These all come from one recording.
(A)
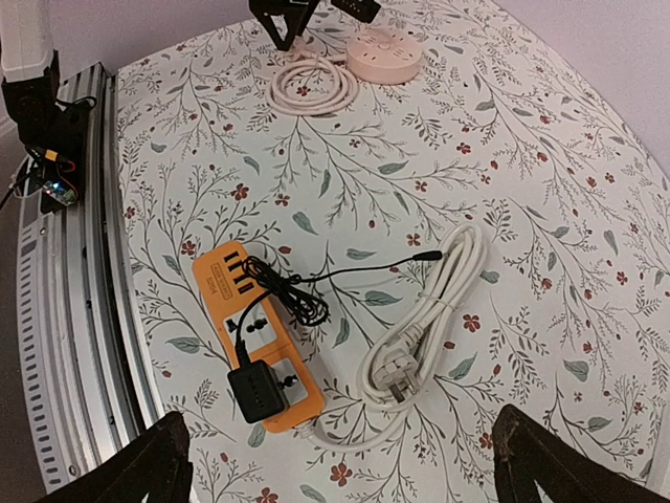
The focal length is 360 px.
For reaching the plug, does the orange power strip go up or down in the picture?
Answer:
Down
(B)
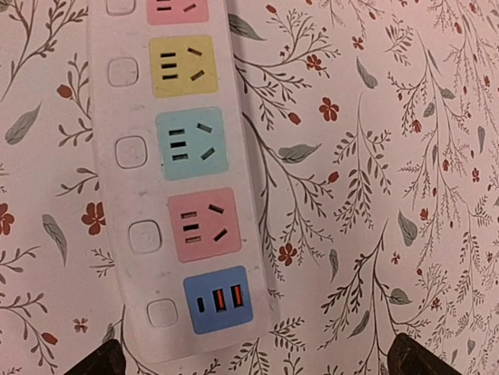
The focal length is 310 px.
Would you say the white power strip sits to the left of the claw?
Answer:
Yes
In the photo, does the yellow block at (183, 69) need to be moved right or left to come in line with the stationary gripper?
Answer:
Right
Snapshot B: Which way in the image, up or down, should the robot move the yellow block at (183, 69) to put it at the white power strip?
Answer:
Down
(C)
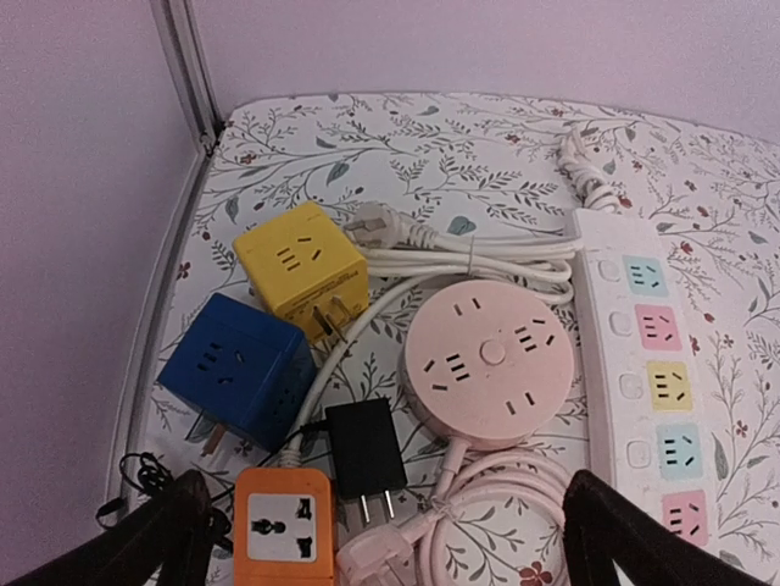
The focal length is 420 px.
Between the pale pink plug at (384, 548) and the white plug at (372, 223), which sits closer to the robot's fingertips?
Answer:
The pale pink plug
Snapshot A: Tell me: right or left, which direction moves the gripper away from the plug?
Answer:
Right
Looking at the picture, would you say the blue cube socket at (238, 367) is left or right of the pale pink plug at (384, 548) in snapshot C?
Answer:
Left
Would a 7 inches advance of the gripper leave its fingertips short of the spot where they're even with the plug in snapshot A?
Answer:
No
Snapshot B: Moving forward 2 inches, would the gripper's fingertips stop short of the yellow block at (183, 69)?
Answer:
Yes
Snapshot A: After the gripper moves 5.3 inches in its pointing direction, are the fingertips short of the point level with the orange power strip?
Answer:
Yes
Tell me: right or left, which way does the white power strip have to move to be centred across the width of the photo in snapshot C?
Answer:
Left
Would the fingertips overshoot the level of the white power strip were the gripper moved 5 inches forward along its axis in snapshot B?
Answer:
Yes
